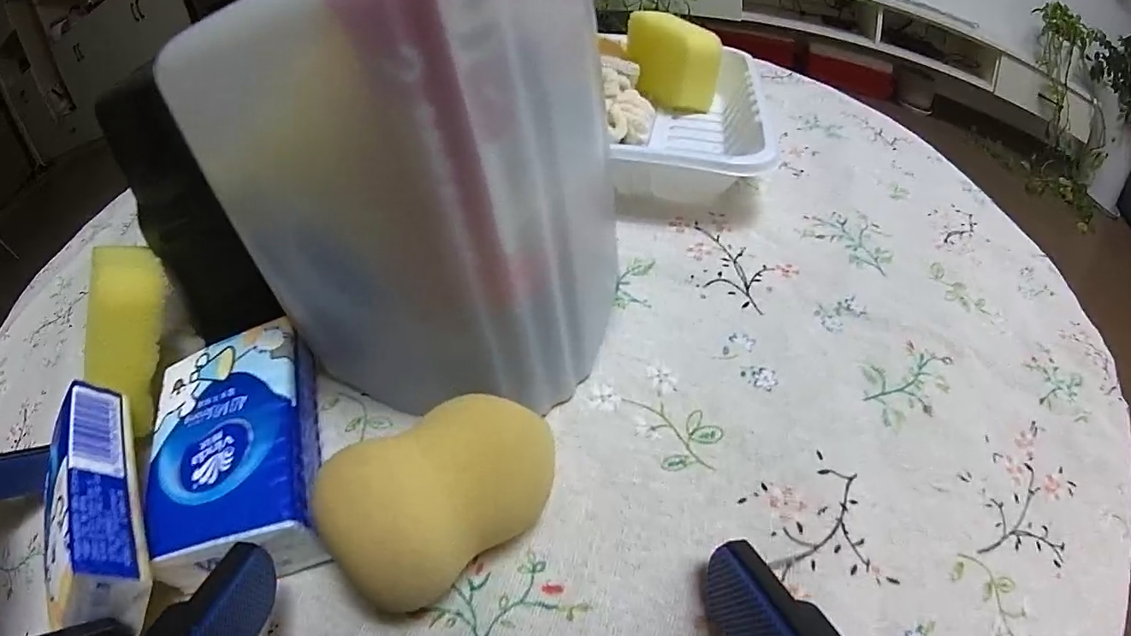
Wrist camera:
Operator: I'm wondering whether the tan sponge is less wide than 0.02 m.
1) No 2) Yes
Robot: 1
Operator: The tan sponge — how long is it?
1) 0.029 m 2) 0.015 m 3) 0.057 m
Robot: 3
